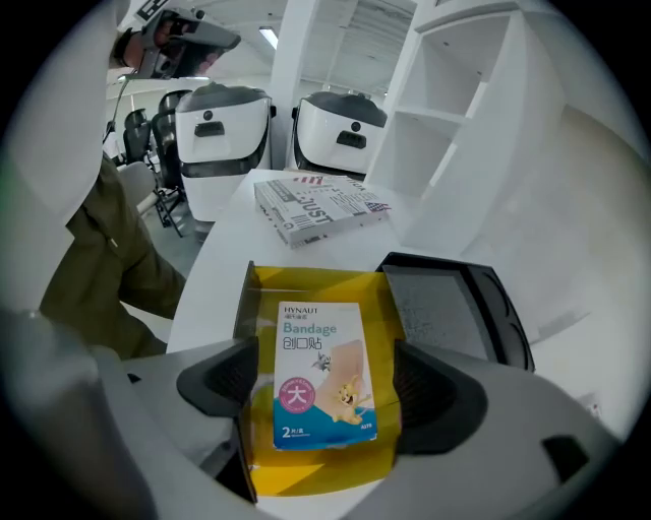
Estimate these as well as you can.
Please determine whether pixel (217, 346) is closer to the camera than the single small package seen at (317, 371).
Yep

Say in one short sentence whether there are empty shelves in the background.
Yes, there are empty white shelves in the background.

what is distance between pixel (320, 151) and the single small package seen at (317, 371)
(in centimetres) Tell me briefly.
They're about 88.5 cm apart.

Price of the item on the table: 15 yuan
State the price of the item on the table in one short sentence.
The item on the table costs 15 yuan.

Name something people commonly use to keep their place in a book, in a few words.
A bookmark

How far off is pixel (320, 151) from whoever took this picture, in centimetres? Tell me briefly.
I'd say 69.3 cm.

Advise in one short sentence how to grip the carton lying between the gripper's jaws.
Hold it gently by its two long sides so the thin carton isn't crushed.

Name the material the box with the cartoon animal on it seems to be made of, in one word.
Cardboard

